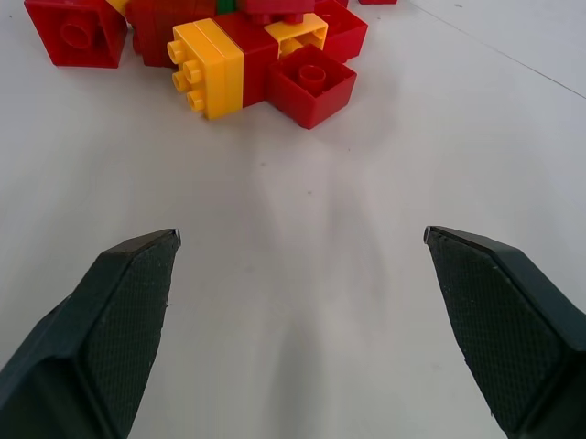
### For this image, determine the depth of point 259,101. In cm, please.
20.0 cm.

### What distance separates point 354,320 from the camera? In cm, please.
14.5 cm.

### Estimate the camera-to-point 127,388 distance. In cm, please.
7.0 cm.

